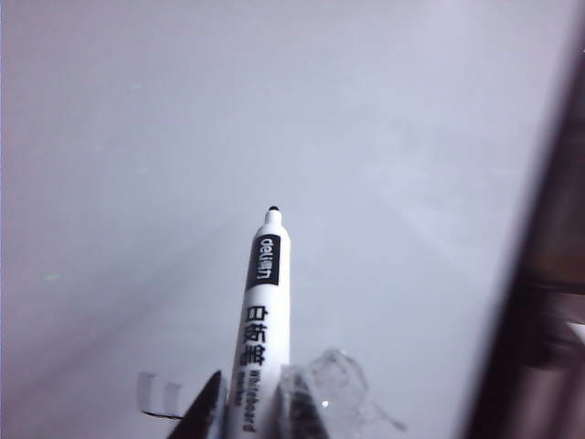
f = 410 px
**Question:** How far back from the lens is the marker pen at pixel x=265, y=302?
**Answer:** 12.5 cm

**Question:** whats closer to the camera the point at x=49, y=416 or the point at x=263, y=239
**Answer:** the point at x=263, y=239

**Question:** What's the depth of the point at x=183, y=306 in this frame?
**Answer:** 35.5 cm

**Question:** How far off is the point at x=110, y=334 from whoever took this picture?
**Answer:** 36.3 cm

